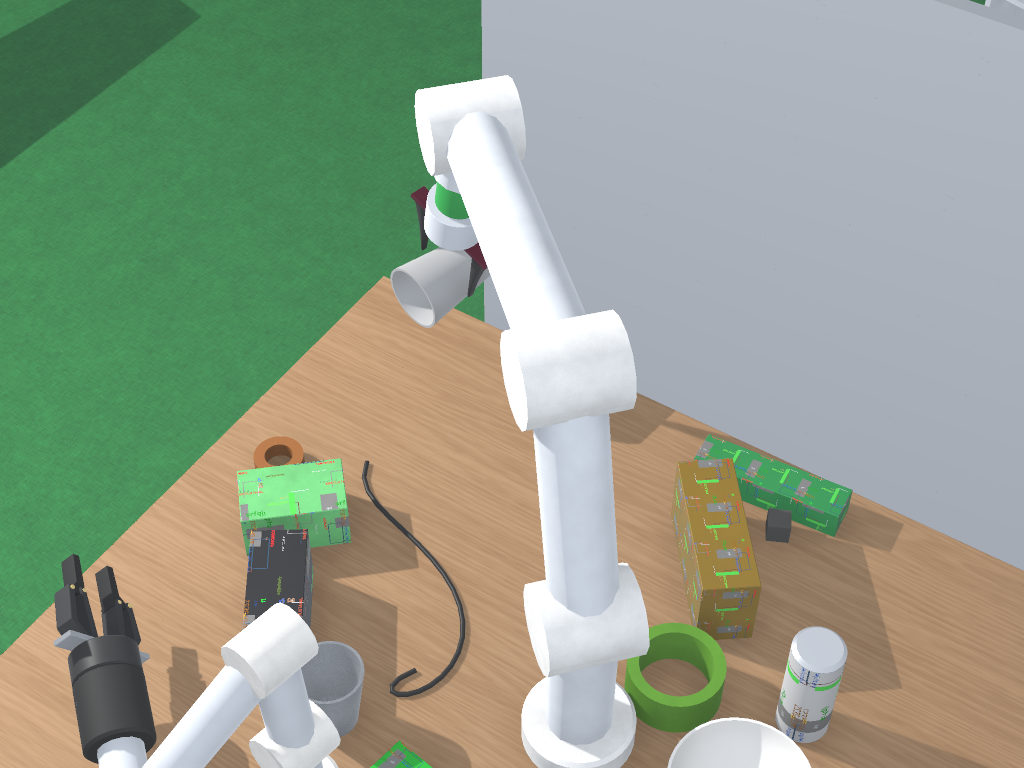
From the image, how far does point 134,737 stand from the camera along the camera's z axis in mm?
1573

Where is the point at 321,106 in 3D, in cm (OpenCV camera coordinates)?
(-43.3, -63.1, 379.9)

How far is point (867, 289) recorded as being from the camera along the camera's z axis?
79.71 inches

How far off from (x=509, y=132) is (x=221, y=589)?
579mm

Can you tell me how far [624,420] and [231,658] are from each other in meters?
0.671

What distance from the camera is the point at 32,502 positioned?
3012 millimetres

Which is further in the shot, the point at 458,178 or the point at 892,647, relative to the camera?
the point at 892,647

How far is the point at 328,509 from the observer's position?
5.875 ft

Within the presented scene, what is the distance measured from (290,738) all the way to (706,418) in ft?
3.282

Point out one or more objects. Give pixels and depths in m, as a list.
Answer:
- cup [336, 682]: 1.687 m

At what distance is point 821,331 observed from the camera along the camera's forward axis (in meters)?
2.113

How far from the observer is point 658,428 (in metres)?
1.954

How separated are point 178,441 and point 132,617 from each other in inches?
56.85

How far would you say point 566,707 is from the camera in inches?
62.39

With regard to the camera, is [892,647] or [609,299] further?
[609,299]

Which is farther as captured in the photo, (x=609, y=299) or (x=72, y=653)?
(x=609, y=299)

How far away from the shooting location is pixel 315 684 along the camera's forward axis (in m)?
1.680

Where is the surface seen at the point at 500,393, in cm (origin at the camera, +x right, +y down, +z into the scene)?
(-1.4, 1.1, 199.0)
